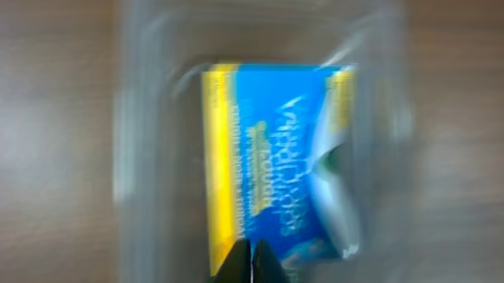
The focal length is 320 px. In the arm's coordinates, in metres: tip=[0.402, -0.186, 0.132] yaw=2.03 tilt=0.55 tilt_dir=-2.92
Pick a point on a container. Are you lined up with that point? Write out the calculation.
Container: pixel (206, 17)
Spot straight below the gripper: (233, 218)
Offset right in the picture ~ -0.018 m
Offset up in the picture ~ 0.143 m
Picture right, in the arm's axes = (cos(yaw), sin(yaw)) = (cos(2.03), sin(2.03)) = (-0.443, 0.896)
Picture up, in the arm's axes = (-sin(yaw), cos(yaw)) = (-0.896, -0.443)
Move = offset right * picture right + offset up * picture up = -0.018 * (-0.443, 0.896) + 0.143 * (-0.896, -0.443) = (-0.120, -0.079) m
New position = tip + move = (0.402, -0.186) + (-0.120, -0.079) = (0.282, -0.265) m
Length of the move = sqrt((-0.120)**2 + (-0.079)**2) = 0.144 m
Lined up (within 0.02 m)? 0.144 >= 0.02, so no
